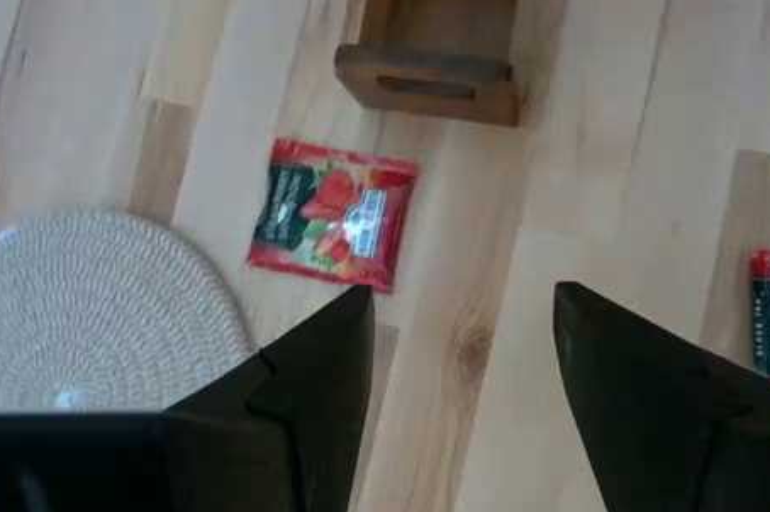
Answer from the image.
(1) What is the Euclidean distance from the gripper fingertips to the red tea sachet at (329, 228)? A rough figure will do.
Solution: about 17 cm
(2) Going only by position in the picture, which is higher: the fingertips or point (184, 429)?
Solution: the fingertips
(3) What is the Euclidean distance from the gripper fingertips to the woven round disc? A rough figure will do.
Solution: about 25 cm
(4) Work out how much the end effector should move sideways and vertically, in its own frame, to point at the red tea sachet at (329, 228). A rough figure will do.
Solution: left by 5 cm, down by 4 cm
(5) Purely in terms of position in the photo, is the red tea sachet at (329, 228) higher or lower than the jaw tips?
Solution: higher
